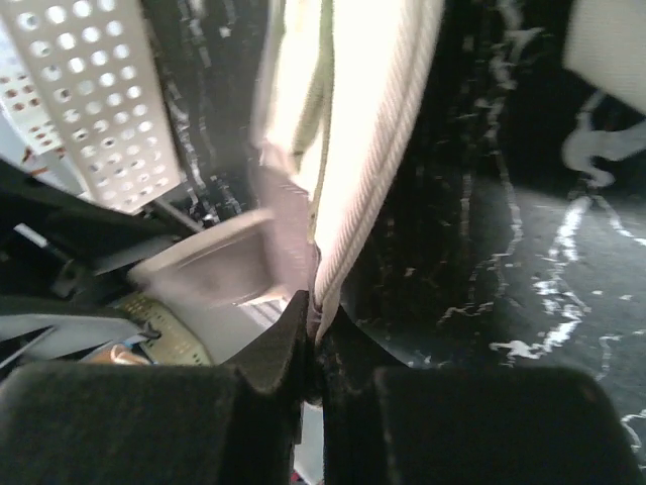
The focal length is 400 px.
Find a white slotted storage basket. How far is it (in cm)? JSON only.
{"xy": [84, 50], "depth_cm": 25.5}
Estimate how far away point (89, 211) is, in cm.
20.9
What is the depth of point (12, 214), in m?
0.21
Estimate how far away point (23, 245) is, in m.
0.23
